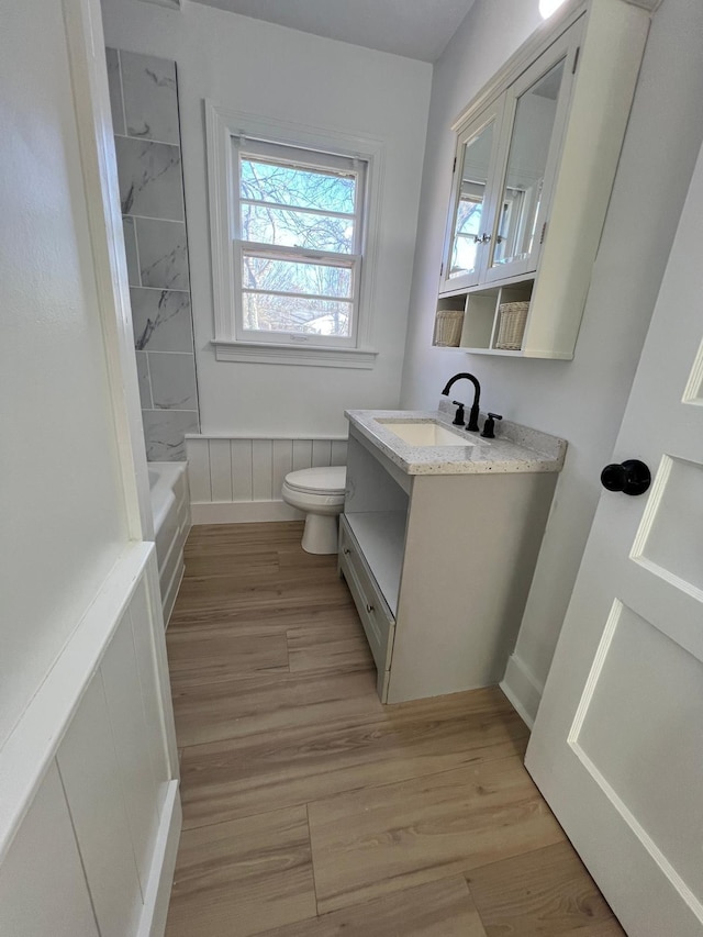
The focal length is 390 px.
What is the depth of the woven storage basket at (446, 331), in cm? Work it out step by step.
Opposite edges: (448, 310), (448, 347)
Real span ≈ 16.0 cm
Span in pixels = 347 − 310 = 37 px
Distance from the camera = focal length × real span / span in pixels = 390 × 16.0 / 37 = 168.6 cm
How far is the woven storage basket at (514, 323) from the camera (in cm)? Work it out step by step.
Opposite edges: (514, 301), (507, 351)
Real span ≈ 15.5 cm
Span in pixels = √((514 − 507)² + (351 − 301)²) = 50 px
Distance from the camera = focal length × real span / span in pixels = 390 × 15.5 / 50 = 120.9 cm
